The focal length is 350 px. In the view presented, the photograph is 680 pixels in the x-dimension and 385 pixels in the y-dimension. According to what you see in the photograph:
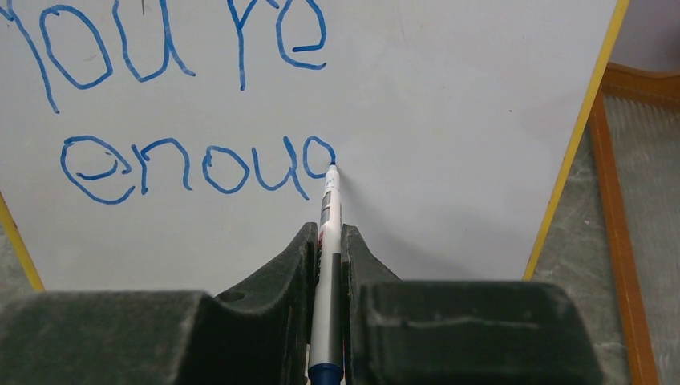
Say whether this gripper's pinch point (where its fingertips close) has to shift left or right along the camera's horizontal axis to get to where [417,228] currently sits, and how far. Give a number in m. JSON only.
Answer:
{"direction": "right", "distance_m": 0.053}

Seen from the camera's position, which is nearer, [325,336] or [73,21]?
[325,336]

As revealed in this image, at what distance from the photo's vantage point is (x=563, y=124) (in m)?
0.206

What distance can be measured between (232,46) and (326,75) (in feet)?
0.163

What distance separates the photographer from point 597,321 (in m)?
0.323

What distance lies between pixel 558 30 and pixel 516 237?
0.132 m

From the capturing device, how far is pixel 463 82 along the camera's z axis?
0.626ft

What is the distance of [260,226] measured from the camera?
0.223 meters

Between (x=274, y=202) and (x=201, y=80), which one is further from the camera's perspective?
(x=274, y=202)

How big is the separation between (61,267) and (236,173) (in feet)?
0.439

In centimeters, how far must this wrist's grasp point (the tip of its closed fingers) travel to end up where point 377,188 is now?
7.5

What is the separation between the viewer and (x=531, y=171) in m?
0.218

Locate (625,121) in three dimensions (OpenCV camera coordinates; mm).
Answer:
(356, -89, 438)

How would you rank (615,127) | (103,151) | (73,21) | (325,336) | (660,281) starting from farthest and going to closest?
1. (615,127)
2. (660,281)
3. (103,151)
4. (73,21)
5. (325,336)

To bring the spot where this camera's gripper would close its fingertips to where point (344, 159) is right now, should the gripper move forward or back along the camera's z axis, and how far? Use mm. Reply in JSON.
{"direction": "forward", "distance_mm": 57}

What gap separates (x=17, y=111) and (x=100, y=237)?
0.081 m

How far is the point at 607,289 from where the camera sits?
0.337 meters

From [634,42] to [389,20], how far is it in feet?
1.548

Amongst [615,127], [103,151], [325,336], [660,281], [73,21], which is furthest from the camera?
[615,127]

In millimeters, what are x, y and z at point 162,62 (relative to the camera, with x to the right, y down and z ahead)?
(-94, -65, 176)

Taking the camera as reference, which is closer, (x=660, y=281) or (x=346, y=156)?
(x=346, y=156)

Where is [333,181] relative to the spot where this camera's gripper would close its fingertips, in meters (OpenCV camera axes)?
(-0.001, -0.024, 0.040)

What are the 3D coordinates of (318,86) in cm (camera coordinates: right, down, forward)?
(-1.5, -5.6, 18.7)

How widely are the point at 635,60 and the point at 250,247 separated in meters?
0.563

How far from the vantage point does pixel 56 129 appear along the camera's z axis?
18.5 cm

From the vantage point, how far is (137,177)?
20.1 cm

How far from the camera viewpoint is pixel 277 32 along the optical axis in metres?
0.174
